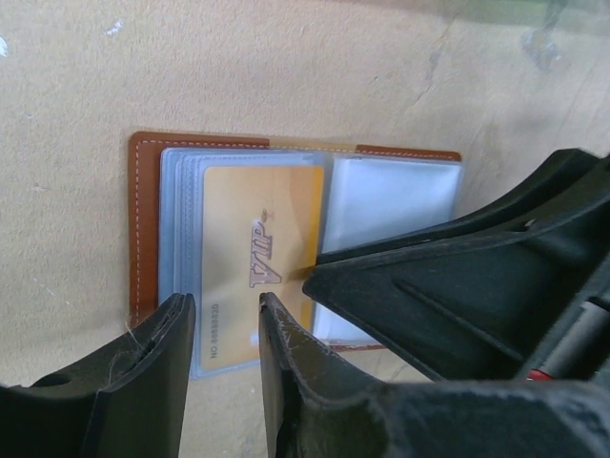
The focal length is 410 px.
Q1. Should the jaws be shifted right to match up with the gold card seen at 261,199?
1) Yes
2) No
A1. 1

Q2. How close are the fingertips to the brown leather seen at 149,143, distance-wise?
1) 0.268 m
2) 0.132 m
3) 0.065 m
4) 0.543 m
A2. 3

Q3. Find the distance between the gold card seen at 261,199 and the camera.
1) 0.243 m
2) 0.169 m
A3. 2

